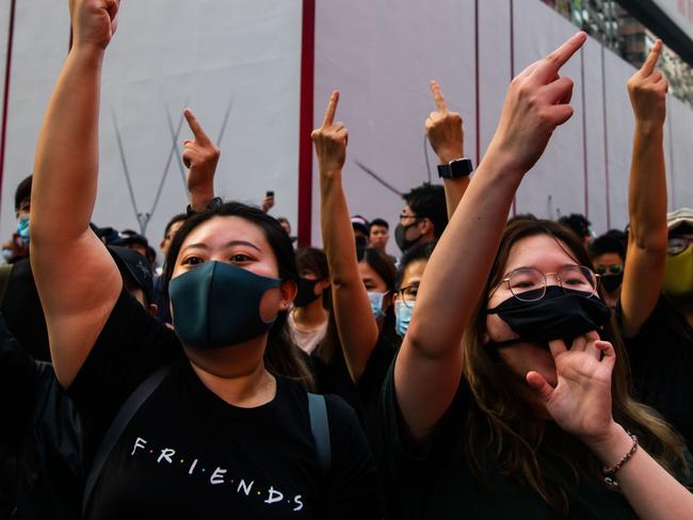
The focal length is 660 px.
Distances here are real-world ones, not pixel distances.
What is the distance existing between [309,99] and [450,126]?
184 inches

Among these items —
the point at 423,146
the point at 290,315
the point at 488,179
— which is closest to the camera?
the point at 488,179

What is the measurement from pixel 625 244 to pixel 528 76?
2.76 meters

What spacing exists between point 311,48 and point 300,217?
1.74 meters

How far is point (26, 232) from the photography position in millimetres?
2832

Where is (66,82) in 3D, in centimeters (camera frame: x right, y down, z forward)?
(-53, -34, 124)

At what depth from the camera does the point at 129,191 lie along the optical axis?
7781 mm

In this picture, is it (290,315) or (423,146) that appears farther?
(423,146)

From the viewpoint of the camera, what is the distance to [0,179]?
29.5 feet

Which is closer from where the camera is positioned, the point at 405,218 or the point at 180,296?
the point at 180,296

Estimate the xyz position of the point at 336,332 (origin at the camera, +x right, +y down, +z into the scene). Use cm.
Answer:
(-4, 30, 265)

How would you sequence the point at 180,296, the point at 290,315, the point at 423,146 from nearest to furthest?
the point at 180,296 → the point at 290,315 → the point at 423,146

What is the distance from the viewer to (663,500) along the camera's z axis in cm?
116

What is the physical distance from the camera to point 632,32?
1786 centimetres

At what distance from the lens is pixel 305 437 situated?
1.38 metres

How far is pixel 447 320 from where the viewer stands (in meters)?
1.21

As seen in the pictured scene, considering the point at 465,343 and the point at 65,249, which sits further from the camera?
the point at 465,343

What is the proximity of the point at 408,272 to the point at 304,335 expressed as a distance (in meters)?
0.85

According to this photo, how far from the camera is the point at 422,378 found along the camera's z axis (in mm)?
1260

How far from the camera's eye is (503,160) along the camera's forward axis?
45.6 inches

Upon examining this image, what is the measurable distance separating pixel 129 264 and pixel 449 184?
3.20 ft

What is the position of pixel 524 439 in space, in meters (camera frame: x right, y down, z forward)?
(0.37, 0.37, 1.37)

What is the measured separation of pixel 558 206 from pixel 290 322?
8845 millimetres
